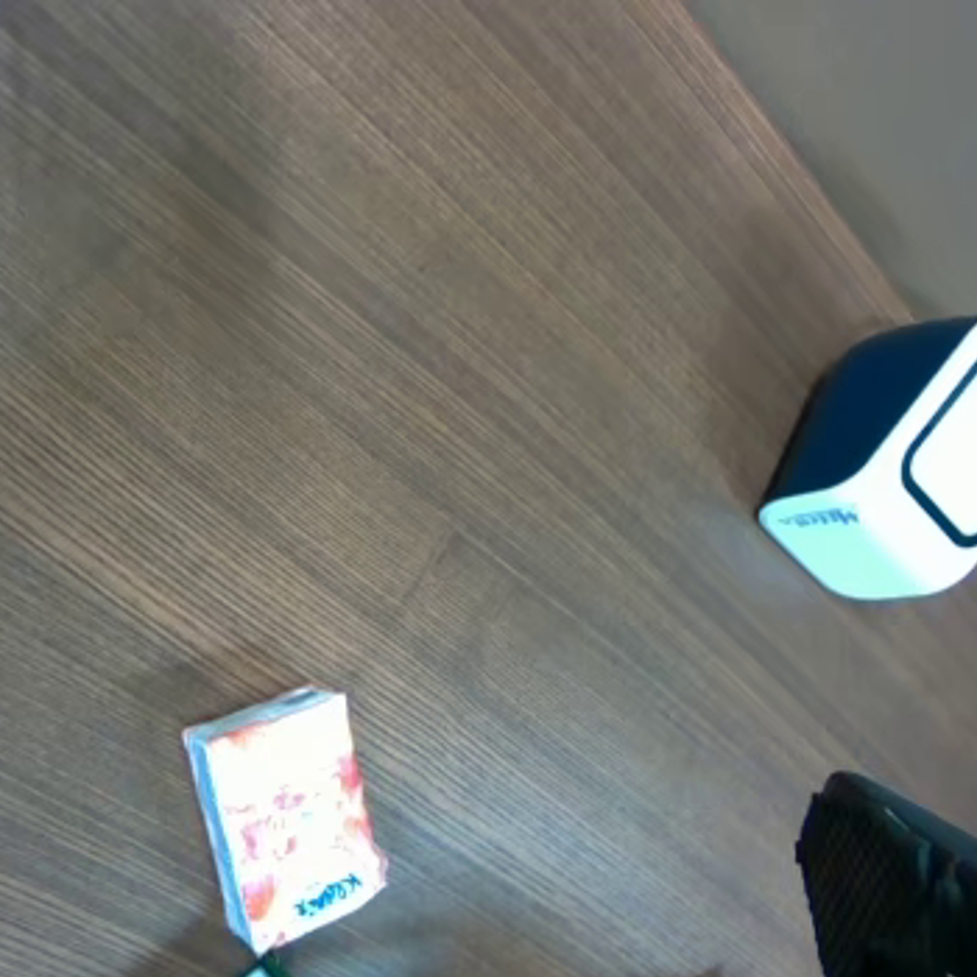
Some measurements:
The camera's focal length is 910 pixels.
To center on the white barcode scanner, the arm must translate right.
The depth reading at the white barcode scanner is 39.2 cm.
